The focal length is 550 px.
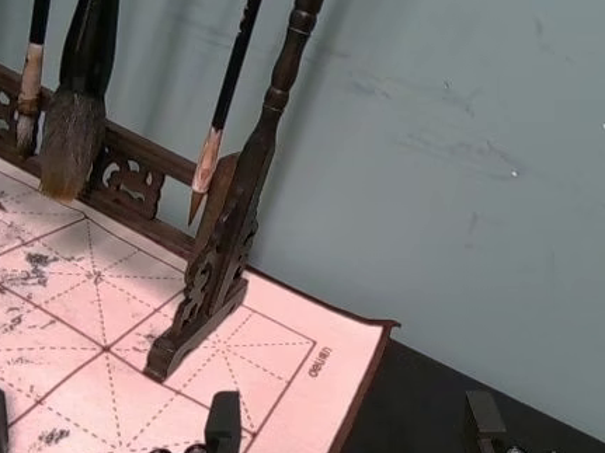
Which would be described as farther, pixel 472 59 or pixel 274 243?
pixel 274 243

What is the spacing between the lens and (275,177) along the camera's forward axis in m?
0.42

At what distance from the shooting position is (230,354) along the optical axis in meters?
0.35

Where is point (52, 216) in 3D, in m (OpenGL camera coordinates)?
(-0.182, 0.007, -0.410)

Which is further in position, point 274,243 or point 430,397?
point 274,243

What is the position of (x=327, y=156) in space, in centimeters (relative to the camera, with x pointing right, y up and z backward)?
(1.9, 5.2, -40.7)

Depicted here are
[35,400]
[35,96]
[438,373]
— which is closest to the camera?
[35,400]

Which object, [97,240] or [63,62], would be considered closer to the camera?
[63,62]

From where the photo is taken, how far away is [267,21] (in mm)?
389

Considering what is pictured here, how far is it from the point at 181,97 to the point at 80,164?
0.430 ft

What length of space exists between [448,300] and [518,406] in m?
0.09

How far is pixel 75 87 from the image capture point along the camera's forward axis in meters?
0.30

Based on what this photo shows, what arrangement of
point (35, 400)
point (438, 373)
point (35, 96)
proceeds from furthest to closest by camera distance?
point (438, 373) > point (35, 96) > point (35, 400)

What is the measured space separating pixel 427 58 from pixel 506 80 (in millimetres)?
53

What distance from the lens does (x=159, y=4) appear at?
1.346 ft

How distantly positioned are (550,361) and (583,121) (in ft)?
0.58

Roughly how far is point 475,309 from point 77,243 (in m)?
0.29

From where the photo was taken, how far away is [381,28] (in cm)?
36.8

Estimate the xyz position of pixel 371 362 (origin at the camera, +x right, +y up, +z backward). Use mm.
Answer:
(48, -96, -384)

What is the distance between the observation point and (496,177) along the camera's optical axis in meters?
0.37

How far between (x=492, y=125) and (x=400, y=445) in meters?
0.21

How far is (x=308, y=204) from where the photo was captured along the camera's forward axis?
1.384 feet

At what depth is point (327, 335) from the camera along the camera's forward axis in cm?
39.6
